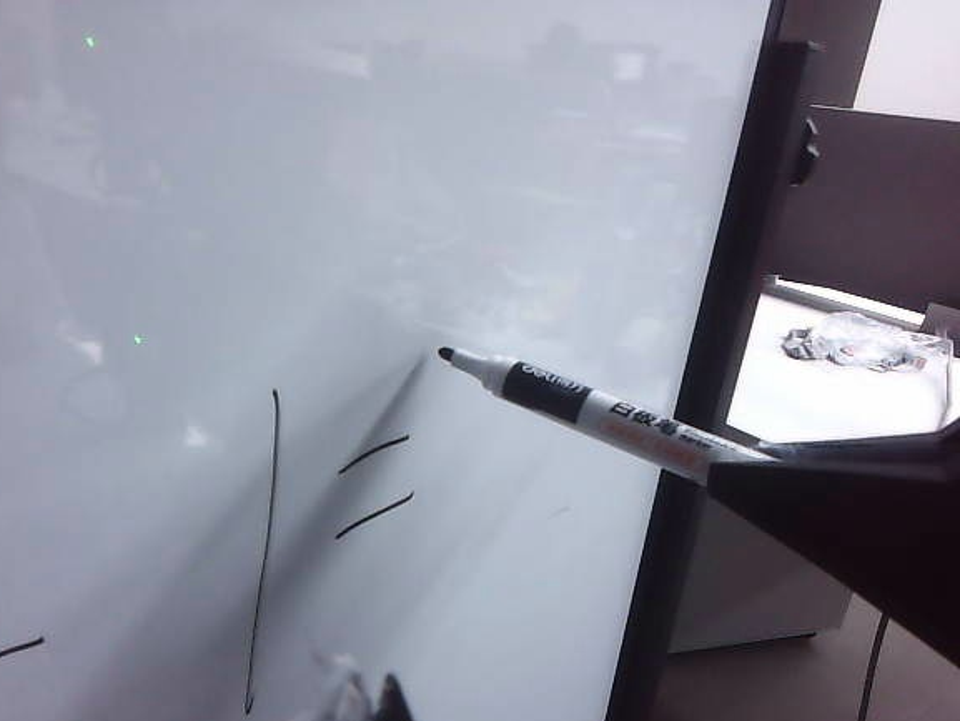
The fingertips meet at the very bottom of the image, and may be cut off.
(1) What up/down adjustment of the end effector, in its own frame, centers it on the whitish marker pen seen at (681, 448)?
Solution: down 44 mm
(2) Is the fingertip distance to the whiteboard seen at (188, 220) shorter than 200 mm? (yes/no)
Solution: yes
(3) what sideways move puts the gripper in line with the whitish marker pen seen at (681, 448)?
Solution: right 81 mm
